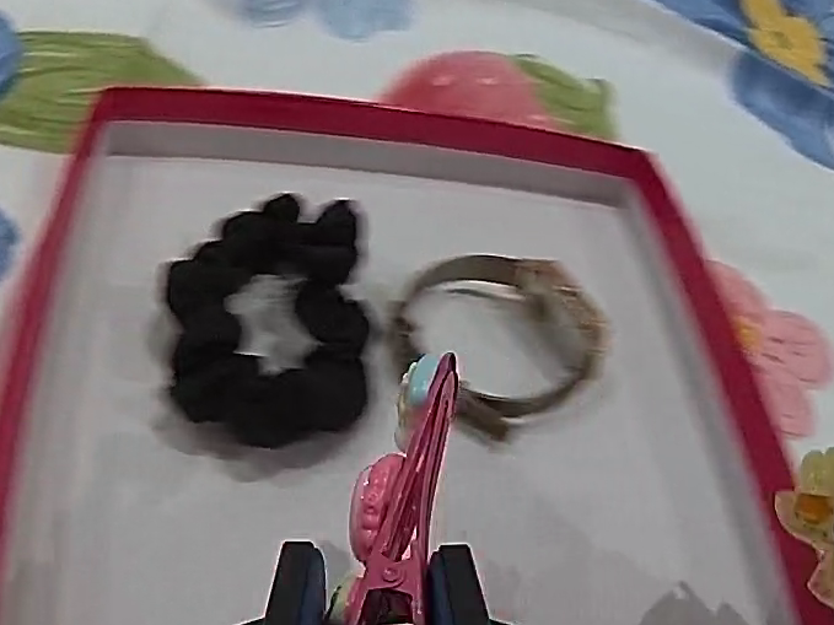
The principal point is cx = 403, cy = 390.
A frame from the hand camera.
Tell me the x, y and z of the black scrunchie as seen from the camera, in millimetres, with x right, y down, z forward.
(-40, 2, 186)

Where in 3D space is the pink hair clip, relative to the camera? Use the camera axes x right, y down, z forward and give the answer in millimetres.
(3, 23, 120)

